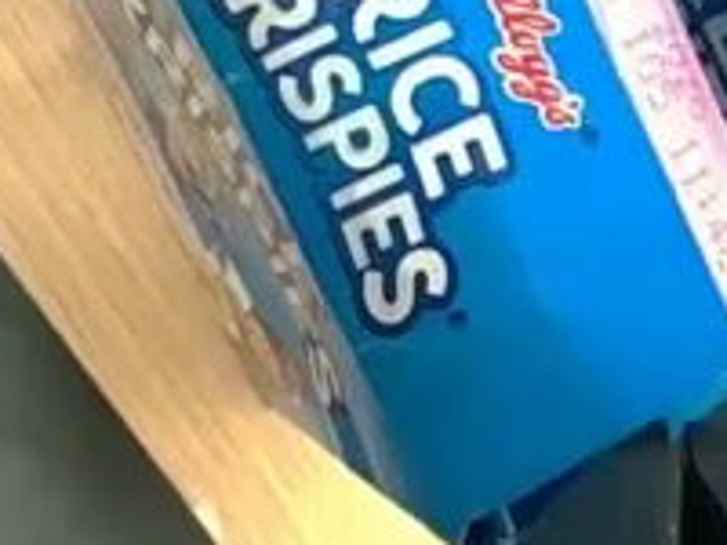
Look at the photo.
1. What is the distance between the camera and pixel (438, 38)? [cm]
Around 9.6 centimetres.
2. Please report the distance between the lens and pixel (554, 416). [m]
Around 0.098 metres.
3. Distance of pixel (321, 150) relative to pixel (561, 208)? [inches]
Around 0.8 inches.
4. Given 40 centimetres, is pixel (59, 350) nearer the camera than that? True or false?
True.
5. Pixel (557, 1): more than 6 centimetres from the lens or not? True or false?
True.
